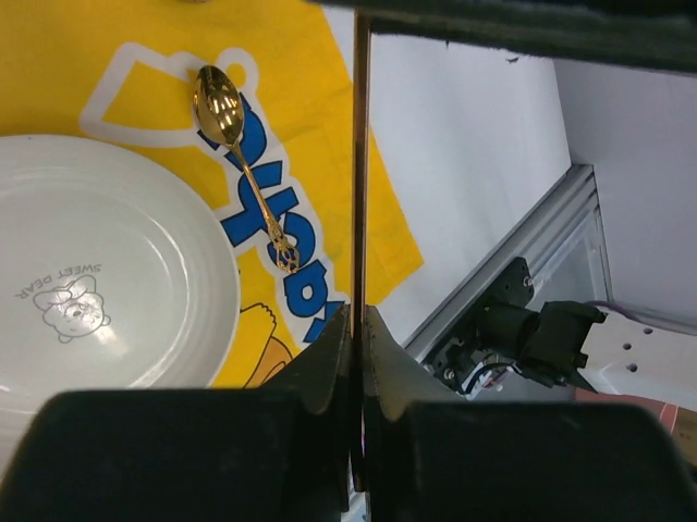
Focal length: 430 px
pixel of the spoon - (246, 168)
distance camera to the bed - No bed in this image.
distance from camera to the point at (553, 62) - 539 millimeters.
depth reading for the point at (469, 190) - 479 millimeters.
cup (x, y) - Not visible.
